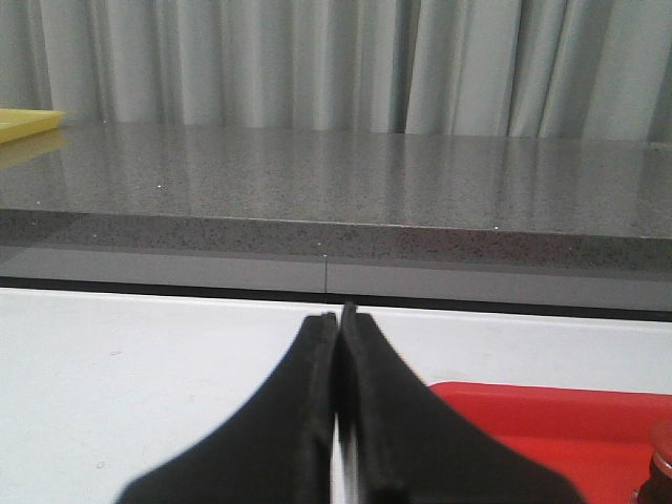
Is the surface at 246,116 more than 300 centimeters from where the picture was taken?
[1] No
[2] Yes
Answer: 1
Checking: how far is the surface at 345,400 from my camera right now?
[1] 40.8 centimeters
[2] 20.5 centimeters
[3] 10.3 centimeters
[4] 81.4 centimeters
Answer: 3
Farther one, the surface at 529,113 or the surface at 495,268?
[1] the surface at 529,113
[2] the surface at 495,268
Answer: 1
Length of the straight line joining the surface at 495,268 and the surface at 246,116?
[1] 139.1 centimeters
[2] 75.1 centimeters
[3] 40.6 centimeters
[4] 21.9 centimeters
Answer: 2
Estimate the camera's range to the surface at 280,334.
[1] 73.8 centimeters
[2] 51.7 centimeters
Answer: 2
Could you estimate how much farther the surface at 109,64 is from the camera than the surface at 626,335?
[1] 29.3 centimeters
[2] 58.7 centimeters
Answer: 2
